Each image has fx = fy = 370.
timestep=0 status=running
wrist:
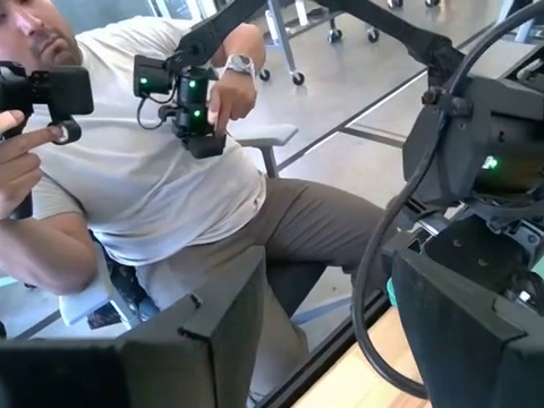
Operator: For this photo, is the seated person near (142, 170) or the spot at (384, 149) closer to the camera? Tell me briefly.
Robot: The seated person near (142, 170).
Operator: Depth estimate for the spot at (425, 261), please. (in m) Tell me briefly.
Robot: Around 0.093m.
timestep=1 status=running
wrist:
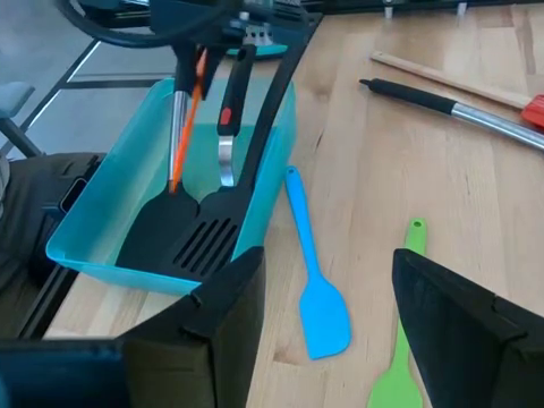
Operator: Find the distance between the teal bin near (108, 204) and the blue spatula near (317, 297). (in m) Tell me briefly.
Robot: 0.262m or so.
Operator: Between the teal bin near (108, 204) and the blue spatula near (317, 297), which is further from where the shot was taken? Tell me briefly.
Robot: That would be the teal bin.
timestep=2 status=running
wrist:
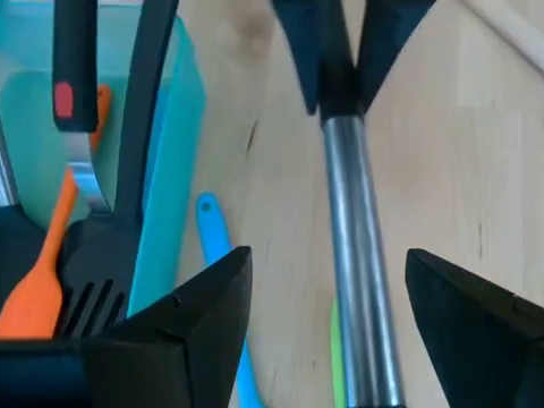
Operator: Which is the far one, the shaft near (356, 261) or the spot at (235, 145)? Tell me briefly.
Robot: The spot at (235, 145) is further away.
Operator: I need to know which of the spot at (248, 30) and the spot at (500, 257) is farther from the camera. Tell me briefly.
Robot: The more distant is the spot at (248, 30).
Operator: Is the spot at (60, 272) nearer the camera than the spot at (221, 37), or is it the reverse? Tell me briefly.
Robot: That would be the spot at (60, 272).
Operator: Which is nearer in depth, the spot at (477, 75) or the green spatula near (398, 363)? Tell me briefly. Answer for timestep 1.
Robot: The green spatula near (398, 363) is closer.
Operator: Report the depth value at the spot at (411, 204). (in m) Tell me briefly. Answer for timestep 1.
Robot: Around 0.364m.
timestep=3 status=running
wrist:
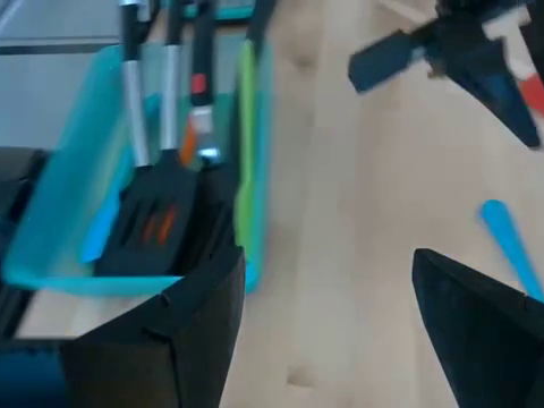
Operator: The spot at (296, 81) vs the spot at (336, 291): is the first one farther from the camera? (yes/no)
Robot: Yes
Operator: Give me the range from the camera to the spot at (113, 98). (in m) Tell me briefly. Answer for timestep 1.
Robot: Looks like 2.145m.
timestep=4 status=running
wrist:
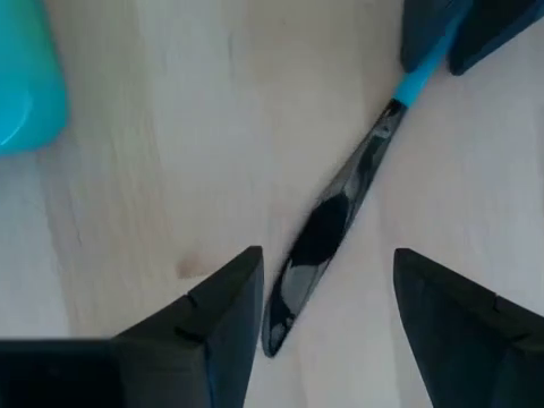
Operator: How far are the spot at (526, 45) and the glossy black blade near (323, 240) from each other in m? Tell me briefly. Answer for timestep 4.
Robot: Roughly 0.141m.
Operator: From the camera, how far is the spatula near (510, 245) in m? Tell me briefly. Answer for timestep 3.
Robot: I'd estimate 0.288m.
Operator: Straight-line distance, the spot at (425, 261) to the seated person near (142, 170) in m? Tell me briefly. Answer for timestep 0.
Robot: Just about 0.728m.
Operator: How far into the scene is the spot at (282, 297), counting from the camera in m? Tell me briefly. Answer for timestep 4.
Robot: The depth is 0.167m.
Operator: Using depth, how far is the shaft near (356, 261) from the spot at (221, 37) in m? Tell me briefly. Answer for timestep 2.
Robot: The distance is about 0.235m.
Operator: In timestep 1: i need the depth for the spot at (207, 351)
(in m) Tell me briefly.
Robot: It's 0.058m away.
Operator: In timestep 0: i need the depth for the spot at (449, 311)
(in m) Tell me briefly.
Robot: Somewhere near 0.073m.
